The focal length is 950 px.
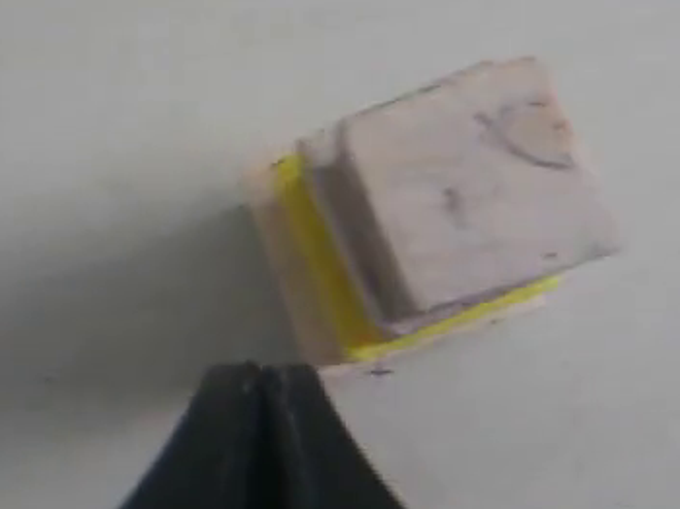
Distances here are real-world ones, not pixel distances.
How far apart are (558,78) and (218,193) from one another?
155 millimetres

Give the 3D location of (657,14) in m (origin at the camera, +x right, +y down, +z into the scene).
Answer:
(0.137, -0.105, 0.424)

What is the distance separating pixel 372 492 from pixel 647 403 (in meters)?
0.34

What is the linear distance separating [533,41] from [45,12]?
8.45 inches

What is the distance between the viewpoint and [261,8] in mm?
415

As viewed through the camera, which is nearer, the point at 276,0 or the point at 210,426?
the point at 210,426

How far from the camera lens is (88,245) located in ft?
1.30

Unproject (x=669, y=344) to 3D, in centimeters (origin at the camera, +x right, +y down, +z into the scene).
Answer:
(13.2, 3.6, 40.7)

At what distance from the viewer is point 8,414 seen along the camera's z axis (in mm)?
387

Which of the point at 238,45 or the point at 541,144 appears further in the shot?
the point at 238,45

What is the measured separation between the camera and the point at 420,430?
0.40m

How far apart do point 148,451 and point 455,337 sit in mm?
133

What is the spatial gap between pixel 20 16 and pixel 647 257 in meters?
0.29

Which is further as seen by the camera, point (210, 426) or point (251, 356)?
point (251, 356)

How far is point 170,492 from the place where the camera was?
86mm

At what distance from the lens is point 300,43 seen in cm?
41.4

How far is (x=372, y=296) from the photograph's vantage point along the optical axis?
214 millimetres

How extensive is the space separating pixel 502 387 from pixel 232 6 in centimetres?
19.8

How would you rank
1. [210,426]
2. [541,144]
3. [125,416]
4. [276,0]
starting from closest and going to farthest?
[210,426]
[541,144]
[125,416]
[276,0]

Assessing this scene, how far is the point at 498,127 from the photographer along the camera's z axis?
0.587ft

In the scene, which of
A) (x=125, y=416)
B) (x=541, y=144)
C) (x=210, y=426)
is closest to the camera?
(x=210, y=426)

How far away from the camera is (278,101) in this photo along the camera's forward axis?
0.41 m

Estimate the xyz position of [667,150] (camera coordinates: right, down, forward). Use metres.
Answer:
(0.137, -0.045, 0.417)
